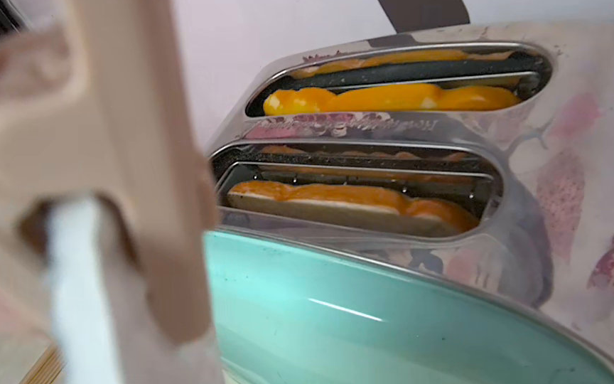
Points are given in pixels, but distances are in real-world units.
est. distance point 474,4 to point 430,353: 24.2 centimetres.
estimated 3D distance, point 367,275 to point 507,1: 22.5 centimetres.
depth at point 413,362: 16.9 centimetres.
